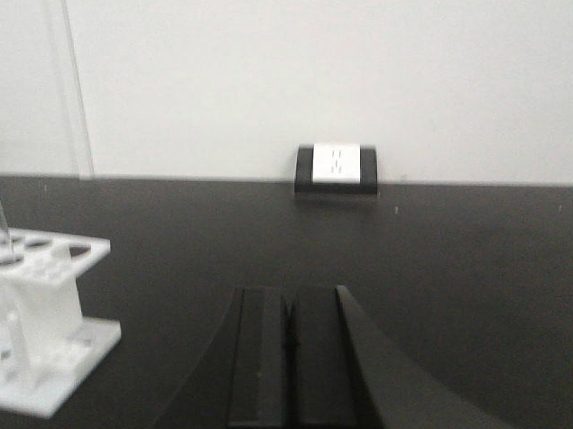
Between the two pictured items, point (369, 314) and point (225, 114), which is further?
point (225, 114)

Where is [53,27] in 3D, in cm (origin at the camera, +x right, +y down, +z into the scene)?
(-43.4, -35.0, 82.8)

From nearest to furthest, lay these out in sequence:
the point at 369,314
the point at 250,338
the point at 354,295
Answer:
the point at 250,338, the point at 369,314, the point at 354,295

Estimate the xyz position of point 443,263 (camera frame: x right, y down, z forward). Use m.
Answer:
(0.192, 0.060, 0.548)

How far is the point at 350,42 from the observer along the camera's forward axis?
0.783 m

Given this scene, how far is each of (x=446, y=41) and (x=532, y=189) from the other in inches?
12.08

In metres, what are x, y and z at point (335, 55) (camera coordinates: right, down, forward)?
(0.088, -0.287, 0.795)

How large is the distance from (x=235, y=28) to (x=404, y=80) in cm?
32.0

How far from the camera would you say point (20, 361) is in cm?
34.9

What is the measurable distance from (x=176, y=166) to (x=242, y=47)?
27.2 cm

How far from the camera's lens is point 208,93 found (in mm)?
846

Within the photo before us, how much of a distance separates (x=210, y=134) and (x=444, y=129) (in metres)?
0.444

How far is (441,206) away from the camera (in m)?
0.731

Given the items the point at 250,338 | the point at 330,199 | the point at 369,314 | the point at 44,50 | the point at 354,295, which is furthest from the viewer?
the point at 44,50

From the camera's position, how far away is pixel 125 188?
850 mm

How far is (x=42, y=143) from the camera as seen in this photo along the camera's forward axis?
920 mm

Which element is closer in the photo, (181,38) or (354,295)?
(354,295)

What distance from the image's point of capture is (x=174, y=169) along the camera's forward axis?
91.1cm

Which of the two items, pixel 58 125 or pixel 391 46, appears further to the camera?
pixel 58 125

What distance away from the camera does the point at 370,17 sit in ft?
2.509

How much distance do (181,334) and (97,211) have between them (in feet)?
1.309

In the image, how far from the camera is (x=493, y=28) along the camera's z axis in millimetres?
749

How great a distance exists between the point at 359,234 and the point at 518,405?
320 millimetres
